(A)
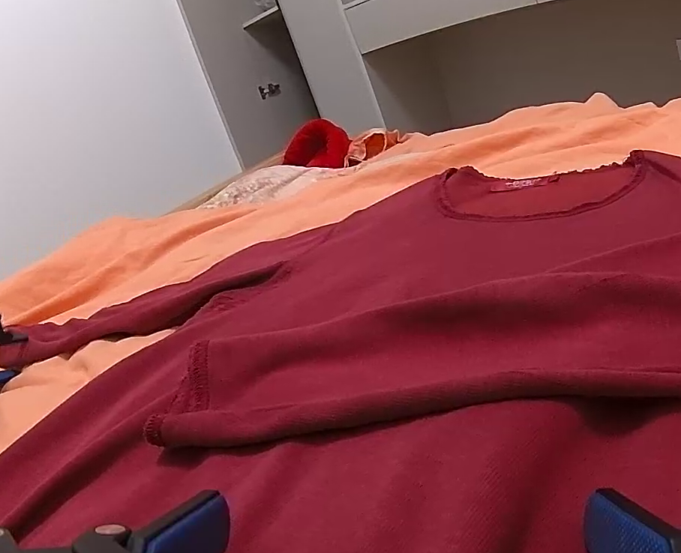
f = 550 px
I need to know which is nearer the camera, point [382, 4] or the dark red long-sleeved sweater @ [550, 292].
The dark red long-sleeved sweater @ [550, 292] is closer to the camera.

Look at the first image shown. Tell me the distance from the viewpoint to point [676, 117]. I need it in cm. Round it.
48 cm.

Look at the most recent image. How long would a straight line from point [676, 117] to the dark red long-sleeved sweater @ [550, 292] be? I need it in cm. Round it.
39 cm

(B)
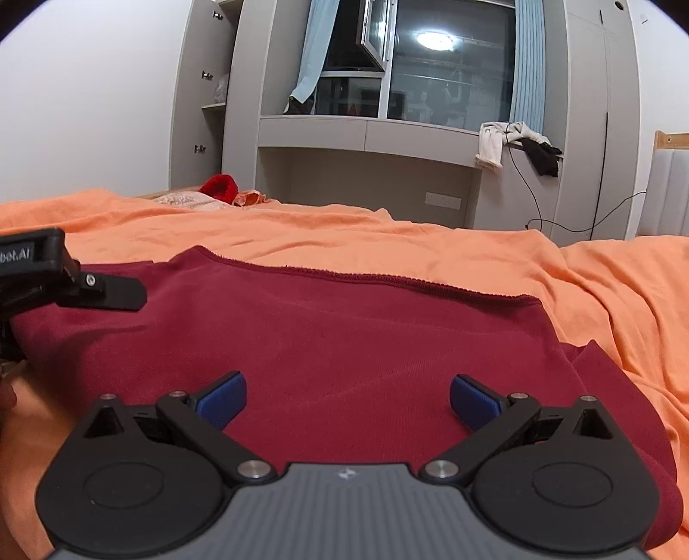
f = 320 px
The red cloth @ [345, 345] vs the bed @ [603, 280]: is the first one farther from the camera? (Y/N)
N

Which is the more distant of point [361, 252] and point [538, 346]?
Point [361, 252] is the more distant one.

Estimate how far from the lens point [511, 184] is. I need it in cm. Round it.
Its depth is about 151 cm.

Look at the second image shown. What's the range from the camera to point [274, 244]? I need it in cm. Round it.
Its depth is about 44 cm.

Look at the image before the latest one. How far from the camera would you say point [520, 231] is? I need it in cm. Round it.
Maybe 35 cm.

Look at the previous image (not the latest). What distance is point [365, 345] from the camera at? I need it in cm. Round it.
About 26 cm.

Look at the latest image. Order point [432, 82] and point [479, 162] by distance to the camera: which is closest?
The nearer one is point [479, 162].

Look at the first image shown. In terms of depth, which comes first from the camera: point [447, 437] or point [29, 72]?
It looks like point [447, 437] is nearer.

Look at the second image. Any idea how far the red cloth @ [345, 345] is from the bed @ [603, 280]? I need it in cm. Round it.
40 cm or so.

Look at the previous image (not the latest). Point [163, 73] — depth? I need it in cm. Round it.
I'd estimate 198 cm.

